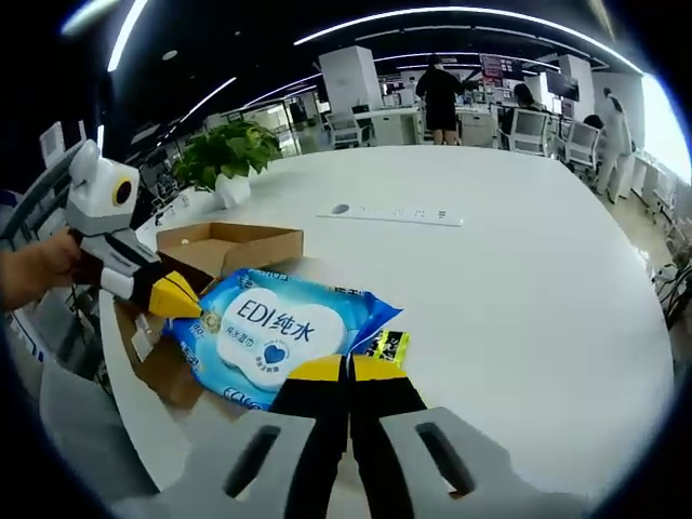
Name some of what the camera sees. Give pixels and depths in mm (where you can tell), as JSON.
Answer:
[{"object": "open cardboard shoe box", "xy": [227, 247]}, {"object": "large white table", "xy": [519, 281], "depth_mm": 232}, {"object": "potted plant", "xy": [227, 151], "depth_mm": 571}]

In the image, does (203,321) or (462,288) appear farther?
(462,288)

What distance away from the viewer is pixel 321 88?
15.187 ft

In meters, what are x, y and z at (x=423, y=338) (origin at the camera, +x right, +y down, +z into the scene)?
(0.079, 0.086, 0.215)

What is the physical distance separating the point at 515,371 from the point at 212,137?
82.2 cm

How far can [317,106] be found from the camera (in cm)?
502.5

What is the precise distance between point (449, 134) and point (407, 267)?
100.05 inches

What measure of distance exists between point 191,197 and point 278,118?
5422mm

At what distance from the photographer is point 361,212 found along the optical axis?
455 mm

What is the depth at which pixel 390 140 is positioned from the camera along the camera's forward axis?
9.085 feet

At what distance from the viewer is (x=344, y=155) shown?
0.900 m

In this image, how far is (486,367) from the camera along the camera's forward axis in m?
0.170

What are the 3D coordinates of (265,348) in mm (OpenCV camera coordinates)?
(-54, 62, 136)

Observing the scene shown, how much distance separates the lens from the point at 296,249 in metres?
0.341

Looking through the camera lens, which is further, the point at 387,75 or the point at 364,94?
the point at 387,75

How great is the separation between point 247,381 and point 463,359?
190mm

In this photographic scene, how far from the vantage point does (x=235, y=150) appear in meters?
0.551
